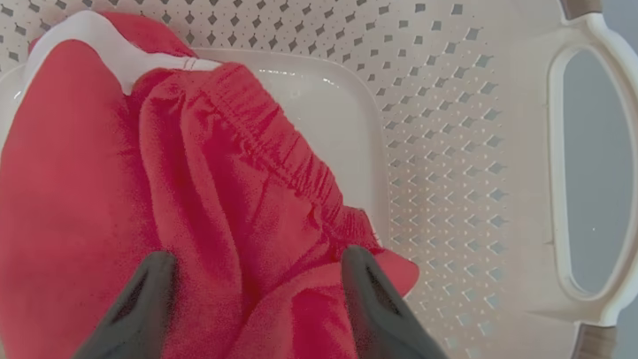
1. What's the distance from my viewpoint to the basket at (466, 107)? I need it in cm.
18.1 cm
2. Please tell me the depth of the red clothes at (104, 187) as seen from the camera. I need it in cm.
11.7 cm
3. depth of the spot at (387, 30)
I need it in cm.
20.1 cm
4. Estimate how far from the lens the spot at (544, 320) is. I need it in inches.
6.2 in
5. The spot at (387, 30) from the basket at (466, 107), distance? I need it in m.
0.052 m
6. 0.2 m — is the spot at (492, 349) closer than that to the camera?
yes
